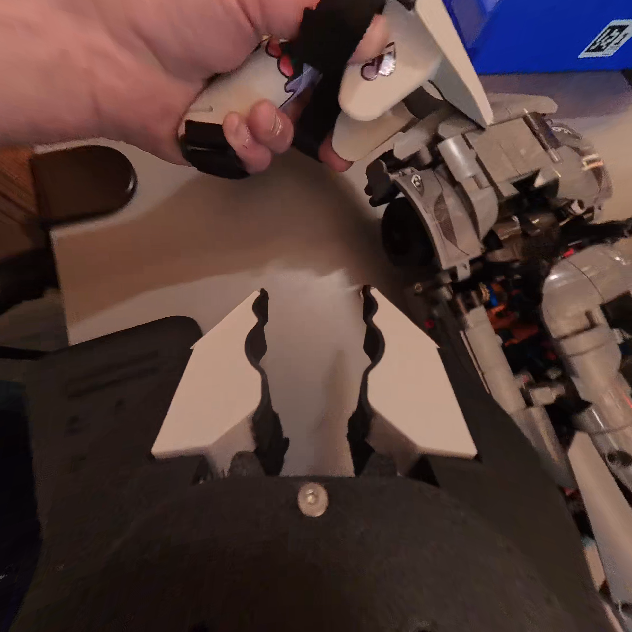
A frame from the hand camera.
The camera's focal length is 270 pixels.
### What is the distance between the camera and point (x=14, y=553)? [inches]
About 10.6 inches.

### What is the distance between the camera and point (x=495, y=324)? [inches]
About 6.0 inches.

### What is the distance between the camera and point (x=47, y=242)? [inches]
About 8.1 inches.

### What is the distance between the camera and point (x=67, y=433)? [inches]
About 5.8 inches.

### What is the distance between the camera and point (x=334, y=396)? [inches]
About 7.3 inches.

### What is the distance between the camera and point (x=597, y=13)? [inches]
About 9.0 inches.

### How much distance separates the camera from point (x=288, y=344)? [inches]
About 7.5 inches.

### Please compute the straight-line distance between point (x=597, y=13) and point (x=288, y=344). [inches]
About 15.3 inches.

